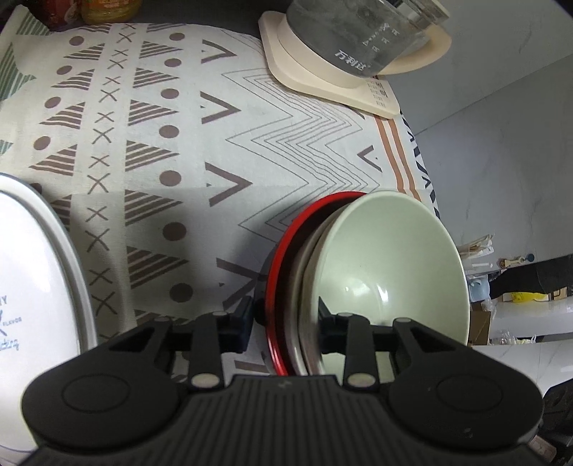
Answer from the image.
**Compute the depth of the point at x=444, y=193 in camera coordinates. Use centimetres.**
Somewhere near 84.4 cm.

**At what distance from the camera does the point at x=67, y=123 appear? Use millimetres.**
It's roughly 157 mm from the lens.

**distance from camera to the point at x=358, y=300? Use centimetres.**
About 20.3 cm from the camera.

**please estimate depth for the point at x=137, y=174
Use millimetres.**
Roughly 185 mm from the viewpoint.

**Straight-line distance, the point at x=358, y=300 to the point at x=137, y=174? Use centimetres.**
Somewhere around 20.1 cm.

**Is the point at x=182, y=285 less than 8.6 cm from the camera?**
no

